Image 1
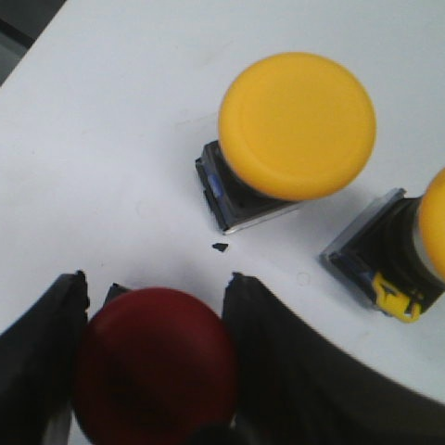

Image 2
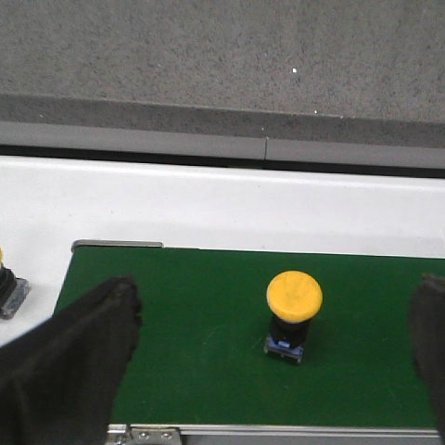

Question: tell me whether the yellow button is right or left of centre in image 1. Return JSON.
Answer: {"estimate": "right"}

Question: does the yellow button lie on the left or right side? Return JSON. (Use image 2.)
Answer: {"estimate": "right"}

